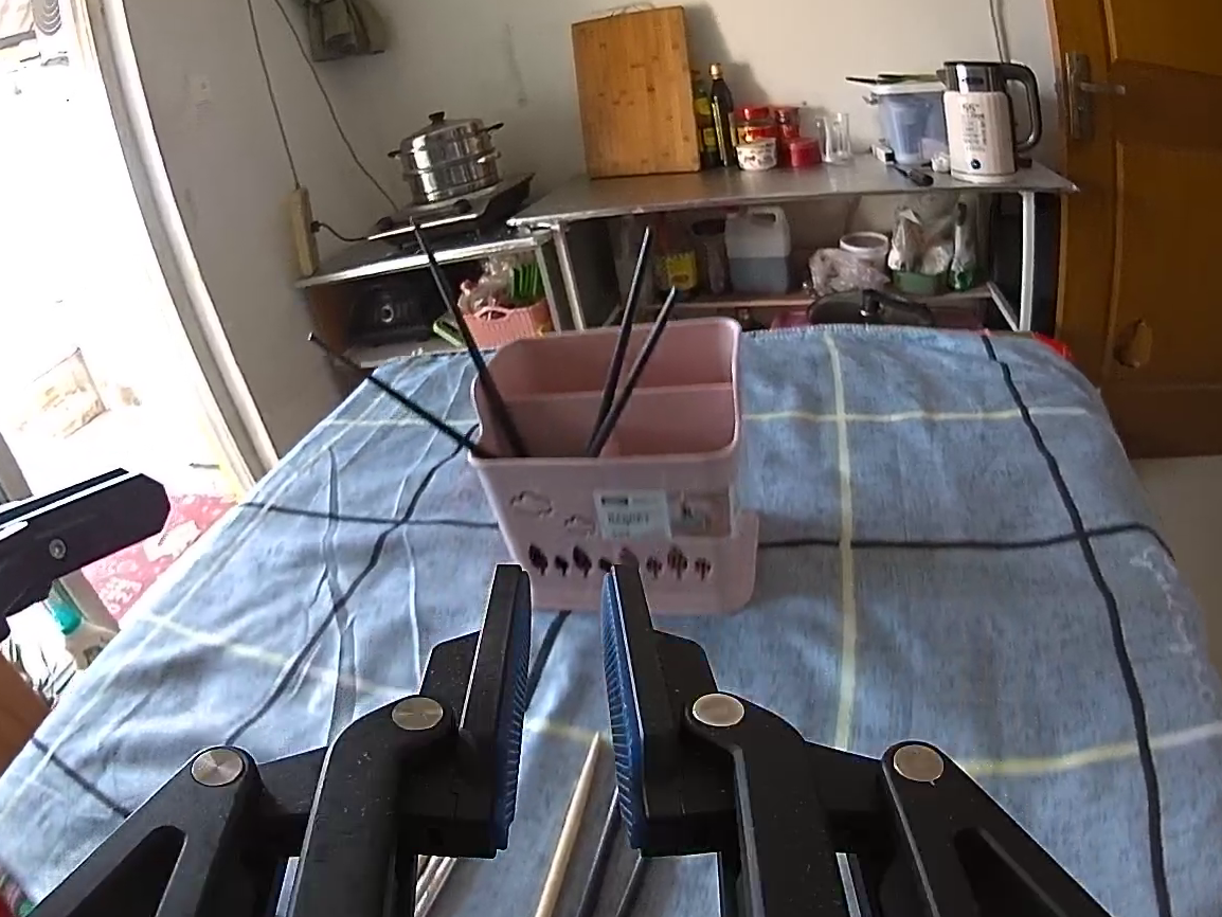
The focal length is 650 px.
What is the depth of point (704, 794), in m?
0.068
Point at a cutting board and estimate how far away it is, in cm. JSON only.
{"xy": [631, 58], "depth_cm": 147.0}
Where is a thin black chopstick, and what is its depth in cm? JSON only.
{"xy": [497, 402], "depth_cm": 38.1}
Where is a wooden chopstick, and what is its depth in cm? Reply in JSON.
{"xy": [585, 779], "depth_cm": 28.0}
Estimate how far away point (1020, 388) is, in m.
0.458
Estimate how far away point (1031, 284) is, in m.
1.038
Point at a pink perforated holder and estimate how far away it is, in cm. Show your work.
Position in the image: (656, 498)
Opposite edges: (484, 487), (738, 463)
Apparent size = √((738 − 484)² + (487 − 463)²) = 255 px
Real size ≈ 13.9 cm
Distance = focal length × real size / apparent size = 650 × 13.9 / 255 = 35.4 cm
